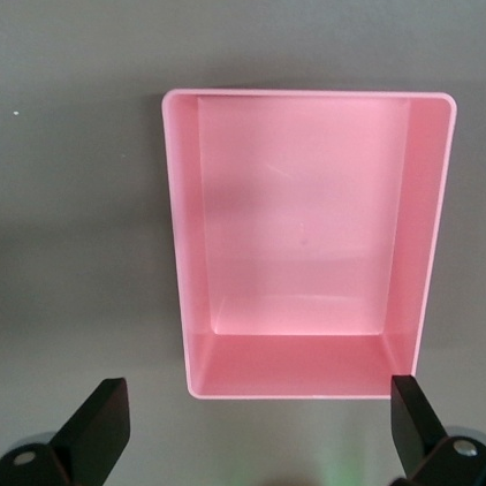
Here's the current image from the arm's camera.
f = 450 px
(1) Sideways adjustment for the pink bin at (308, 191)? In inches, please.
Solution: right 1.4 in
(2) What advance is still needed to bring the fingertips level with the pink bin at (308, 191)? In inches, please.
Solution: 13.2 in
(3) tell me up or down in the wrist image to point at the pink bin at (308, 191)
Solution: up
